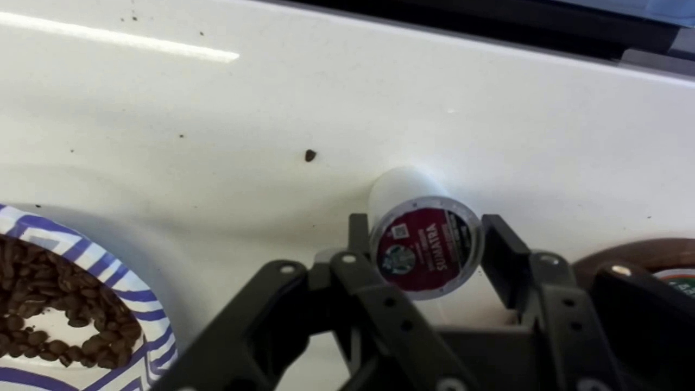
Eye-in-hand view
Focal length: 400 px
- The spot at pixel (184, 191) is how far from the camera?
- 18.9 cm.
- Can you tell how far the coffee pod seen at (421, 255) is from the camera?
- 15.9 cm.
- Measure how far the coffee pod seen at (421, 255) and the spot at pixel (621, 194) are from each other.
- 12.3 cm.
- Give me the depth of the spot at pixel (425, 148).
- 18.7 cm.
- the depth at the spot at pixel (170, 255)?
- 20.5 cm.
- How far off is the spot at pixel (95, 218) from whoever took this picture?
- 19.2 cm.
- How far off is the spot at pixel (368, 188) from whoever took this picture?
- 19.5 cm.
- Distance from camera to the spot at pixel (123, 134): does it exceed 10 cm? Write 1 for yes and 0 for no.
- 1
